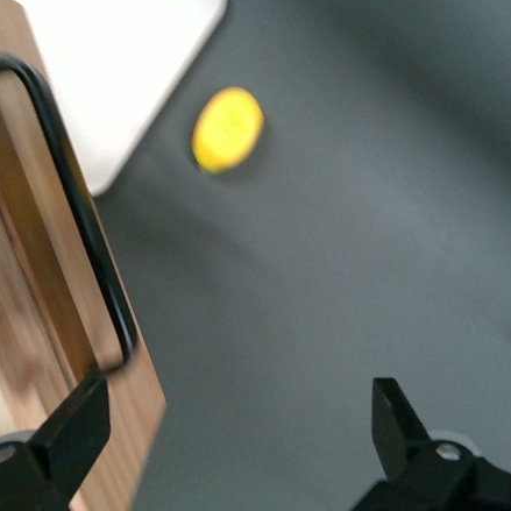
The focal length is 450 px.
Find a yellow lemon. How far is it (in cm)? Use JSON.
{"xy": [228, 127], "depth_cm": 42.9}
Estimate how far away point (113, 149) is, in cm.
46.9
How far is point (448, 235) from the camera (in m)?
0.49
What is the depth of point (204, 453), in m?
0.54
